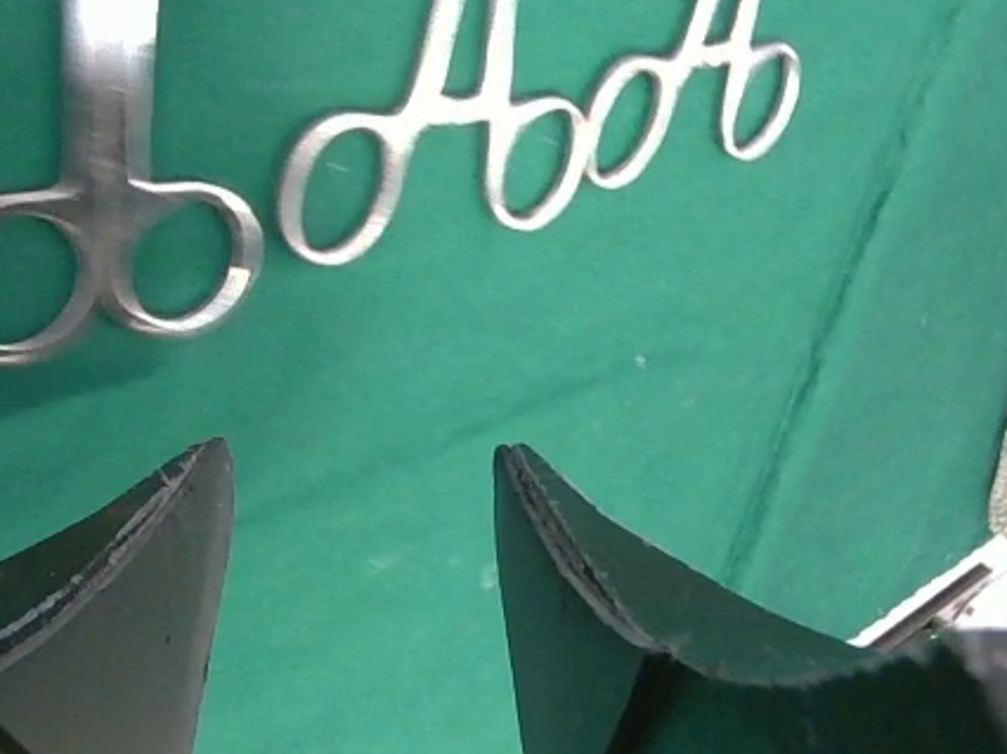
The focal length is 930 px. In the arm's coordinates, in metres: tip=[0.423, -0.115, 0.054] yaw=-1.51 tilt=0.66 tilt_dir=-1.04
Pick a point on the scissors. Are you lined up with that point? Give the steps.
Scissors: pixel (105, 202)
Spot straight below the gripper: (261, 351)
Offset right in the picture ≈ -0.024 m
Offset up in the picture ≈ 0.038 m
Picture right, in the arm's axes = (cos(yaw), sin(yaw)) = (cos(-1.51), sin(-1.51)) = (0.061, -0.998)
Picture up, in the arm's axes = (-sin(yaw), cos(yaw)) = (0.998, 0.061)
Move = offset right × picture right + offset up × picture up = -0.024 × (0.061, -0.998) + 0.038 × (0.998, 0.061) = (0.036, 0.026) m
Target = tip + move = (0.423, -0.115) + (0.036, 0.026) = (0.459, -0.089) m
Distance to move = √(0.036² + 0.026²) = 0.044 m
Lined up (within 0.02 m)? 0.044 ≥ 0.02, so no
